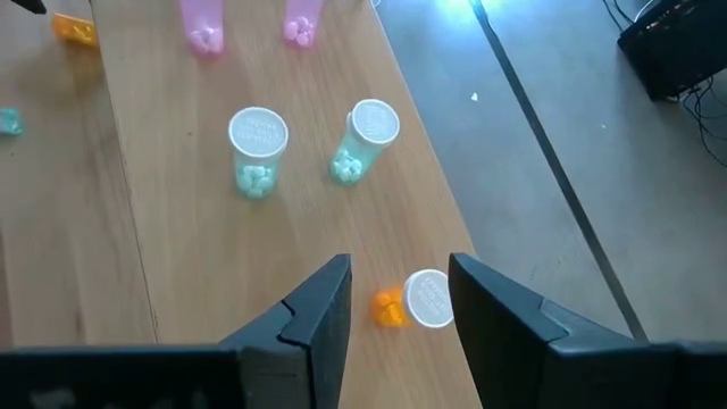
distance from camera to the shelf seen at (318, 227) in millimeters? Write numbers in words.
two hundred twenty-five millimetres
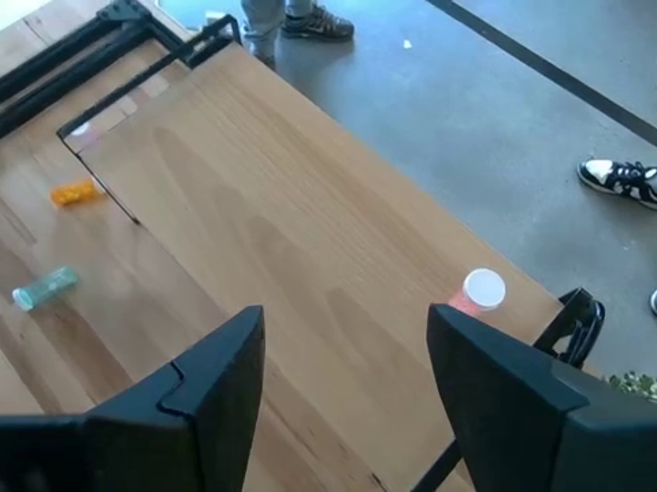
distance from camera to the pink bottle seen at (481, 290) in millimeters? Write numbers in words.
two hundred ninety-five millimetres
